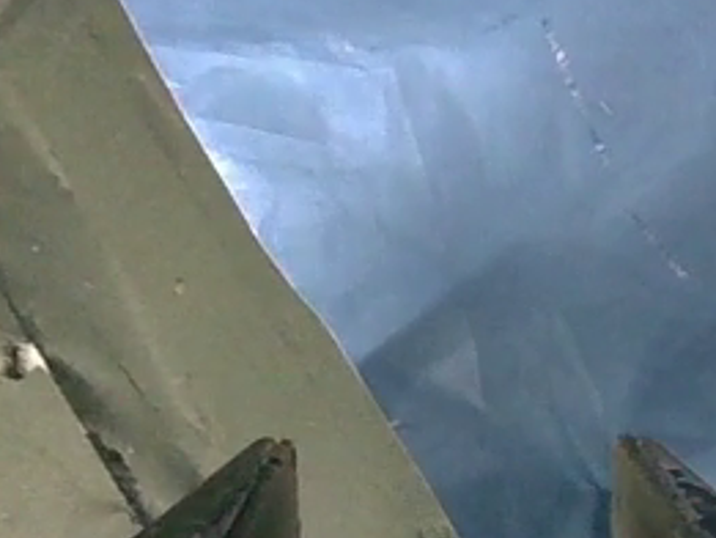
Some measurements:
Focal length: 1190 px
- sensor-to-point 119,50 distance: 20 cm
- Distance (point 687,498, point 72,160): 13 cm
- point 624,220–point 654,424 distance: 3 cm
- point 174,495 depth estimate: 20 cm
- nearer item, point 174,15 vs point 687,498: point 687,498
